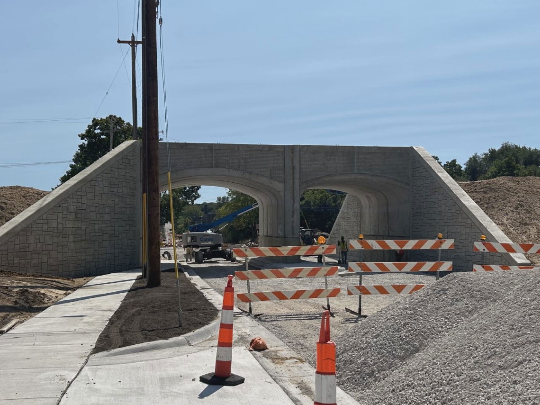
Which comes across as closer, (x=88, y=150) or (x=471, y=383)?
(x=471, y=383)

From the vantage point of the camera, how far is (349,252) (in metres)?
40.5

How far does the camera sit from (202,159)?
96.7ft

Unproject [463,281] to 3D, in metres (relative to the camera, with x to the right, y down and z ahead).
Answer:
(3.13, 1.28, 9.00)

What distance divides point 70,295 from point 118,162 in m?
12.1

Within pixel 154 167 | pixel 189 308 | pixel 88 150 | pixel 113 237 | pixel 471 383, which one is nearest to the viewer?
pixel 471 383

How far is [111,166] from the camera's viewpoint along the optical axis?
86.5 ft

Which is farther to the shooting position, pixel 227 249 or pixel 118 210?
pixel 227 249

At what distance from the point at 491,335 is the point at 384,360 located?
4.74 feet

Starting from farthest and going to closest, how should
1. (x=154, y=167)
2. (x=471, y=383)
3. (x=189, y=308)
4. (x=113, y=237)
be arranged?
1. (x=113, y=237)
2. (x=154, y=167)
3. (x=189, y=308)
4. (x=471, y=383)

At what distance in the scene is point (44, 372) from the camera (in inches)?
277

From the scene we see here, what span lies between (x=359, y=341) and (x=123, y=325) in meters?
4.61

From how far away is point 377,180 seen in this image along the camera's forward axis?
3125 cm

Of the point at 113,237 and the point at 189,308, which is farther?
the point at 113,237

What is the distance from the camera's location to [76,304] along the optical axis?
13704 millimetres

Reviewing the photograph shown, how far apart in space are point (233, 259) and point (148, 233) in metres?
17.8

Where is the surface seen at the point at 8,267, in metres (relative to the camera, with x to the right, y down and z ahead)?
(-9.68, 2.41, 21.07)

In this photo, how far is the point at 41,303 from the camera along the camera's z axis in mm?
14114

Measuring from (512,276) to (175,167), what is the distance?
2171 cm

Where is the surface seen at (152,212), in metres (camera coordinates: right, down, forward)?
(-3.42, 0.29, 16.44)

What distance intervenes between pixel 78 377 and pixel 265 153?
24104mm

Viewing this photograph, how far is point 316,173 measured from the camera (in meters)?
31.0

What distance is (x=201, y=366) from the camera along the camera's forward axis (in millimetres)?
7375
